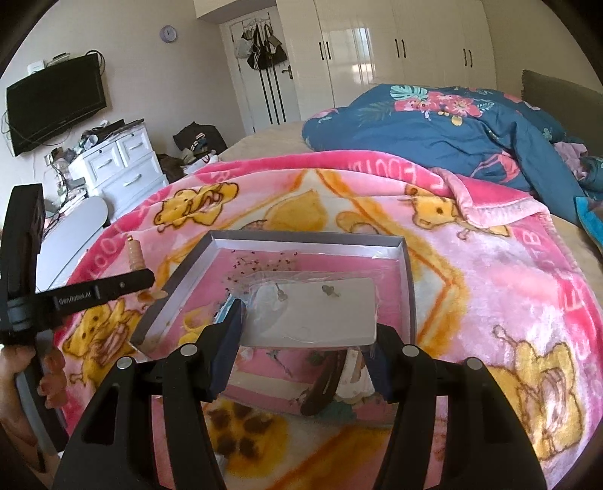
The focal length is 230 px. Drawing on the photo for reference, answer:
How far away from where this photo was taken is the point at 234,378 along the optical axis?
0.207 metres

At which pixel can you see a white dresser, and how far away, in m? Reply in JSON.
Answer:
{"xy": [121, 166], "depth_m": 1.029}

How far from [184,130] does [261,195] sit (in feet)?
6.410

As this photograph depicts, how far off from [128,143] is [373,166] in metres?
1.449

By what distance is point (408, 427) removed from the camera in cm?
4.2

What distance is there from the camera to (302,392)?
0.190 m

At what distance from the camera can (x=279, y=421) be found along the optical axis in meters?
0.166

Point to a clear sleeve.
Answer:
[313,313]

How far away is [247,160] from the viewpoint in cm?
67.0

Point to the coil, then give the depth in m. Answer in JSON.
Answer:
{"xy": [136, 256], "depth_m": 0.188}

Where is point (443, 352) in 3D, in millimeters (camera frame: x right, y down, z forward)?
(150, 109, 189)

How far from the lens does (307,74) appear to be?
199.5 cm

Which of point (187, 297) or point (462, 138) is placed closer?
point (187, 297)

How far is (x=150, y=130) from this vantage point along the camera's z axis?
1537mm

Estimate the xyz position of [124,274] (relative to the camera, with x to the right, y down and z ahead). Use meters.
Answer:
(-0.154, 0.024, 0.160)

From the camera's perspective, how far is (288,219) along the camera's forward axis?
1.400ft

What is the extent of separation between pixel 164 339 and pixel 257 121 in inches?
134.51

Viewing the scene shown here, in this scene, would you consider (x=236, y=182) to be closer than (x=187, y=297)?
No

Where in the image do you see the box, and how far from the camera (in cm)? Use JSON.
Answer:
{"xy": [181, 271], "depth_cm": 31.1}

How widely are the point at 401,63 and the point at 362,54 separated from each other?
414 mm

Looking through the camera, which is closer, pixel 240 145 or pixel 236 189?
pixel 236 189
